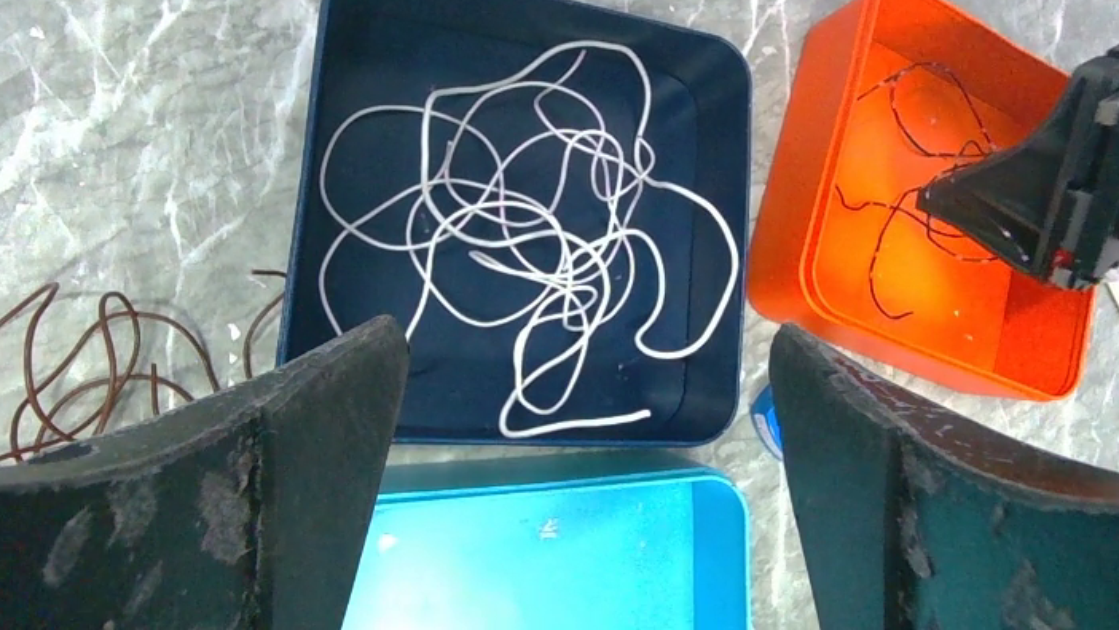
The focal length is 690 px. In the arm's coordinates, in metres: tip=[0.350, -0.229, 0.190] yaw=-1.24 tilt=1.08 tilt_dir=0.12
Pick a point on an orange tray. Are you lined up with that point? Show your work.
Orange tray: at (989, 335)
Spot straight below the gripper: (460, 343)
Gap right in the picture ≈ 0.320 m
Gap up in the picture ≈ 0.009 m
Picture right, in the arm's axes = (cos(yaw), sin(yaw)) = (cos(-1.24), sin(-1.24)) = (0.325, -0.946)
Picture up, in the arm's axes = (-sin(yaw), cos(yaw)) = (0.946, 0.325)
Move = gap right × picture right + gap up × picture up = 0.320 × (0.325, -0.946) + 0.009 × (0.946, 0.325) = (0.113, -0.300) m
Target = tip + move = (0.350, -0.229) + (0.113, -0.300) = (0.463, -0.529) m
Length of the move = √(0.113² + (-0.300)²) = 0.321 m
Lined up (within 0.02 m)? 0.321 ≥ 0.02, so no
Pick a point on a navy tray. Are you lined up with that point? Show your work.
Navy tray: at (424, 31)
Spot straight below the gripper: (460, 343)
Gap right in the picture ≈ -0.024 m
Gap up in the picture ≈ 0.143 m
Picture right, in the arm's axes = (cos(yaw), sin(yaw)) = (cos(-1.24), sin(-1.24)) = (0.325, -0.946)
Picture up, in the arm's axes = (-sin(yaw), cos(yaw)) = (0.946, 0.325)
Move = gap right × picture right + gap up × picture up = -0.024 × (0.325, -0.946) + 0.143 × (0.946, 0.325) = (0.127, 0.069) m
Target = tip + move = (0.350, -0.229) + (0.127, 0.069) = (0.477, -0.160) m
Length of the move = √(0.127² + 0.069²) = 0.145 m
Lined up (within 0.02 m)? 0.145 ≥ 0.02, so no
